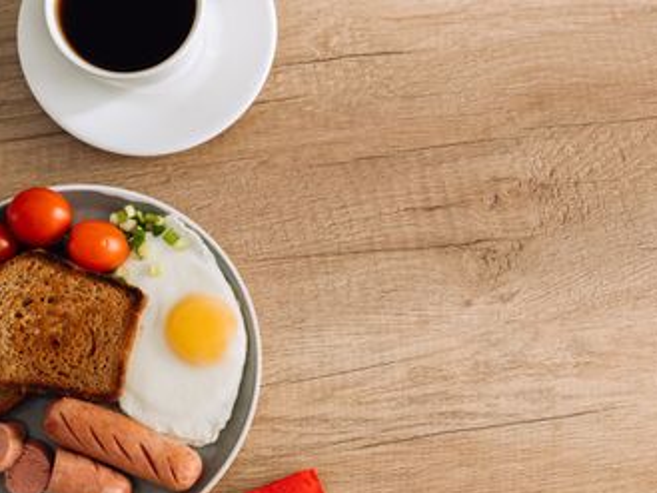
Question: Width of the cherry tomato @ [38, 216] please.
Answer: Approx. 4.1 cm

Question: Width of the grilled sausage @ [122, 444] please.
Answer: Approx. 3.2 cm

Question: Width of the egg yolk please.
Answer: Approx. 4.4 cm

